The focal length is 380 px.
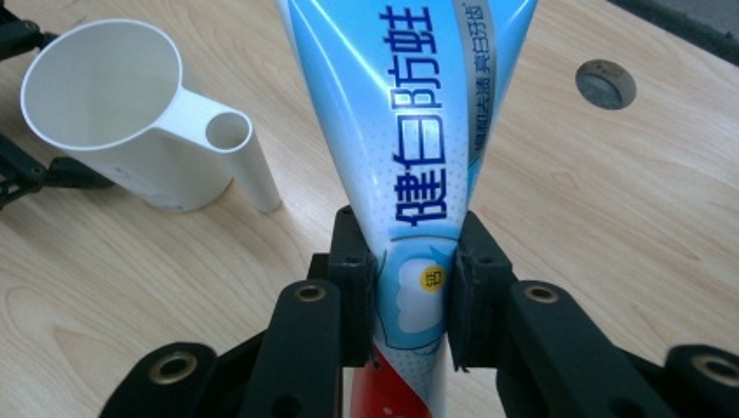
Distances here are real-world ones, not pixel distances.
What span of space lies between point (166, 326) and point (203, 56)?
0.21 meters

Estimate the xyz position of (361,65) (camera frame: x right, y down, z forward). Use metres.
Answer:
(-0.001, -0.028, 0.073)

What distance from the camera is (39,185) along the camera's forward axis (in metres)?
0.22

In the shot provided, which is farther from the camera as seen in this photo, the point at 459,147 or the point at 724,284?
the point at 724,284

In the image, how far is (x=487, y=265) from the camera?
0.07m

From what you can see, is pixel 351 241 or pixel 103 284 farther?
pixel 103 284

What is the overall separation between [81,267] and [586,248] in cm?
33.8

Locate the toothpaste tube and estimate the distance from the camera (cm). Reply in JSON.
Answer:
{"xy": [410, 131], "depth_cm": 7.6}

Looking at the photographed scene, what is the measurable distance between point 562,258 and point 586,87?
0.15 meters

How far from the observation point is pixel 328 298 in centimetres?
7.0

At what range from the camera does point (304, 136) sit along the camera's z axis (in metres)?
0.28

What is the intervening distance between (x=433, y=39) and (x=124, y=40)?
0.20 metres

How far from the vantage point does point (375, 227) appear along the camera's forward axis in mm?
80

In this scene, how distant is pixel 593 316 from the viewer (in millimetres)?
244

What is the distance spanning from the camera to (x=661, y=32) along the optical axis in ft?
1.06

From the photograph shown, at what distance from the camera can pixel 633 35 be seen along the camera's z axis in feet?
1.05

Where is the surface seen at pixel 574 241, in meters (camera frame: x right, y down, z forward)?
(0.142, 0.023, 0.261)

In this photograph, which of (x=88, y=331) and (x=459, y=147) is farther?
(x=88, y=331)
